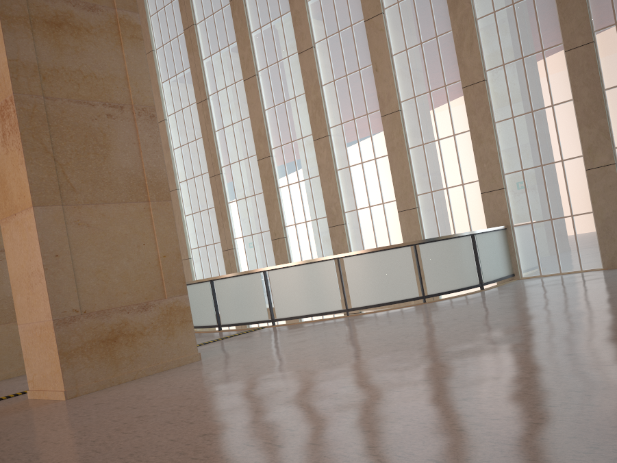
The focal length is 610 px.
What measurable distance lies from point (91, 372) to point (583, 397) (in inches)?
347

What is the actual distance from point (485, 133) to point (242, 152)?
11545 mm

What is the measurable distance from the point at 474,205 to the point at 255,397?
13895 millimetres

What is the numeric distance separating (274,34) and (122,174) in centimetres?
1486

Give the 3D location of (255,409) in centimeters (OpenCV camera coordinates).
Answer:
(-66, 219, 738)

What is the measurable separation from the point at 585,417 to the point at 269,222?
2178 centimetres

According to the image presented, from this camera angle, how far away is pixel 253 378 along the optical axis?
9.61 m

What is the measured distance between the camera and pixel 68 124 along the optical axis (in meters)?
11.8

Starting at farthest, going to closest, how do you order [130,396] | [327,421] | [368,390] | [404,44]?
[404,44] > [130,396] > [368,390] > [327,421]

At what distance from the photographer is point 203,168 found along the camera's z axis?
2907 centimetres

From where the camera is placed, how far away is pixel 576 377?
622 centimetres

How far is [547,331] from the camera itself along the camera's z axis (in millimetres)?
9119

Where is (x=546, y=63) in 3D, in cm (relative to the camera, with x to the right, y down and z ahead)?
(712, -503, 1830)

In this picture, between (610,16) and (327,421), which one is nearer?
(327,421)

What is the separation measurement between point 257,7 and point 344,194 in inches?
354

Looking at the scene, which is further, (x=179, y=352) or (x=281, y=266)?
(x=281, y=266)

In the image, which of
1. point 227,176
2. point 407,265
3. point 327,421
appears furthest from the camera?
point 227,176

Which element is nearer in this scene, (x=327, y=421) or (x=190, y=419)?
(x=327, y=421)

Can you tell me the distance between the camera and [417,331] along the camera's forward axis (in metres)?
11.7

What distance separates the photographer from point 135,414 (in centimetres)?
841

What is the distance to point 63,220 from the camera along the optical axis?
11.4m

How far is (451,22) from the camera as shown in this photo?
20.1m

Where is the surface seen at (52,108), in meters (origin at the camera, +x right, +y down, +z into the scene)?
(-4.83, -2.31, 11.64)
